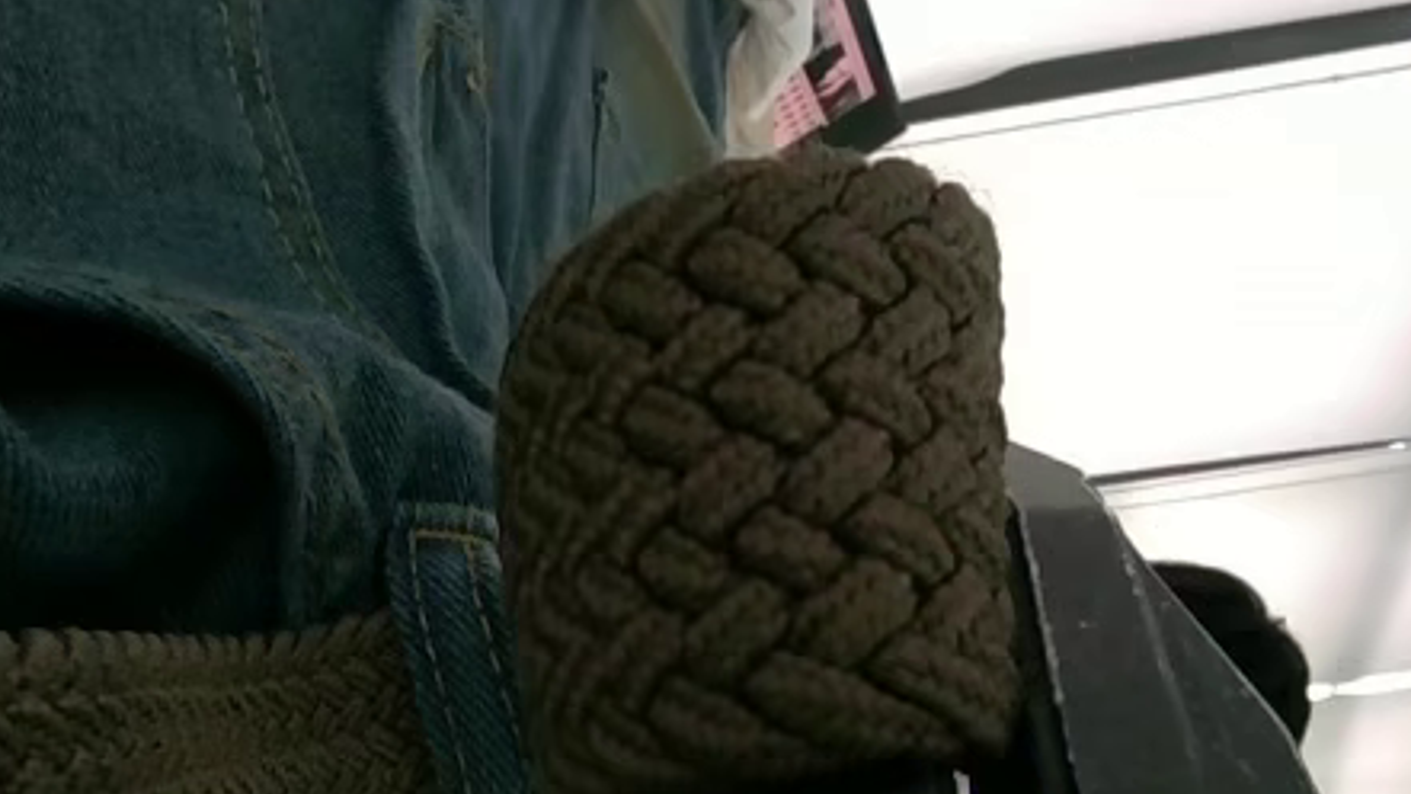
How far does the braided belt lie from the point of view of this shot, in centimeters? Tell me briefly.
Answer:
6.6 centimetres from the camera.
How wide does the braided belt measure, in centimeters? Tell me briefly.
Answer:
Best guess: 2.9 centimetres.
